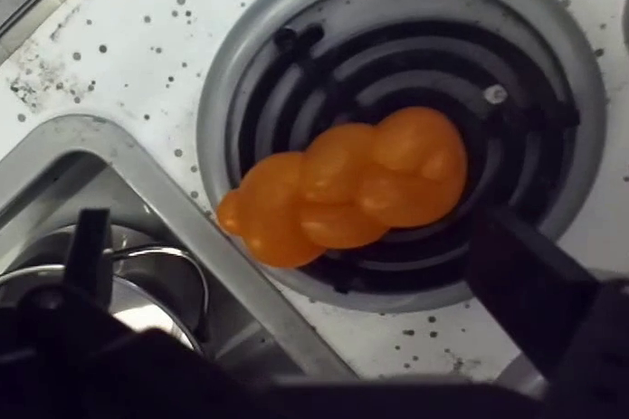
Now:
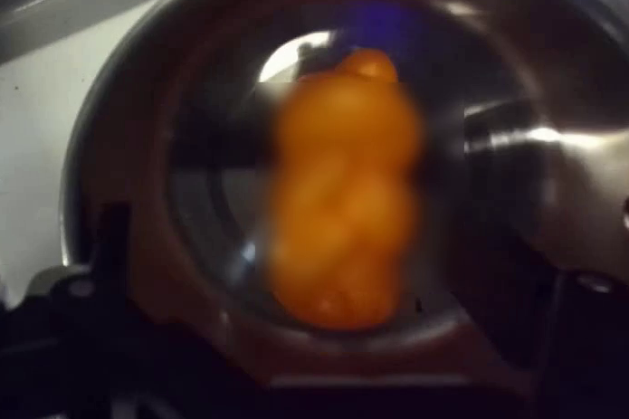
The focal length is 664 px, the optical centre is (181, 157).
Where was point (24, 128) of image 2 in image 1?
out of view
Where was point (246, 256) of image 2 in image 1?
hidden
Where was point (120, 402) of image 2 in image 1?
on the gripper
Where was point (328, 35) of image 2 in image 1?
hidden
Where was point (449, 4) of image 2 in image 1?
hidden
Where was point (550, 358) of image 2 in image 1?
on the gripper
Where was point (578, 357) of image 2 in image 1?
on the gripper
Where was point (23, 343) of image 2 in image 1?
on the gripper
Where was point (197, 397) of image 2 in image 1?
on the gripper
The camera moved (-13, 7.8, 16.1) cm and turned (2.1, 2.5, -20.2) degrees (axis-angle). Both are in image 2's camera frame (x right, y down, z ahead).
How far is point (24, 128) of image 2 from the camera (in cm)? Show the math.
Match in image 1: out of view, so can't triangulate
Depth by eye ≈ 22.1 cm
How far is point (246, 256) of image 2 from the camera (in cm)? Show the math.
Match in image 1: hidden, so can't triangulate
Depth by eye ≈ 18.7 cm
